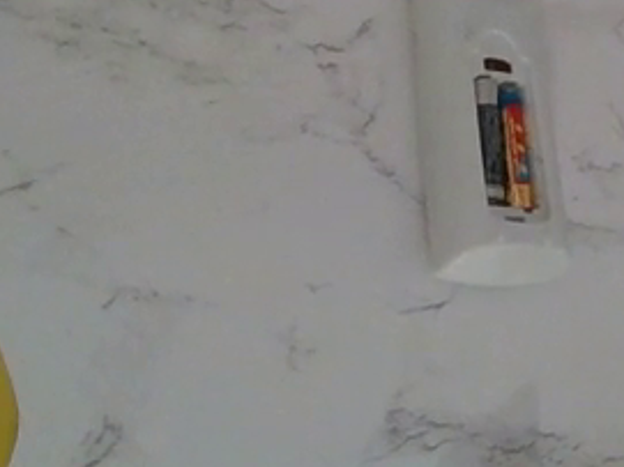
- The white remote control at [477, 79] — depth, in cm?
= 30.0
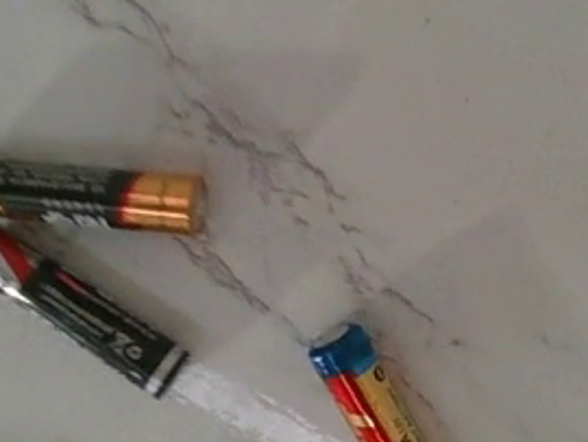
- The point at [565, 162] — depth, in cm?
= 13.4
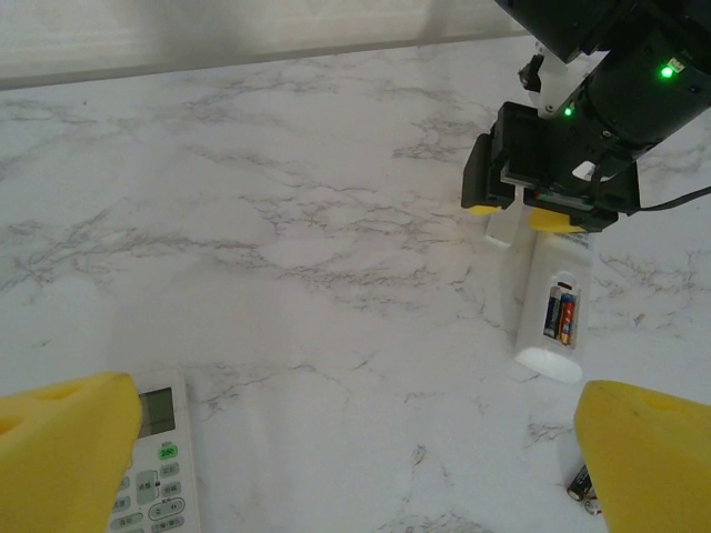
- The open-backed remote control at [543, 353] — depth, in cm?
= 31.6
